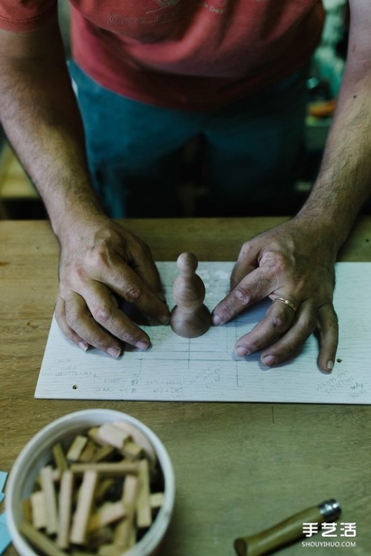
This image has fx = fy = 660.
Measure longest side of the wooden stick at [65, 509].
7.1 cm.
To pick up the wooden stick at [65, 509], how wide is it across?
1.2 cm.
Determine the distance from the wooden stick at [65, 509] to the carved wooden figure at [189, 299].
30.0 cm.
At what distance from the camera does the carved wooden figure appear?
80.8 cm.
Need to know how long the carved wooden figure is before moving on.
10.6 cm.
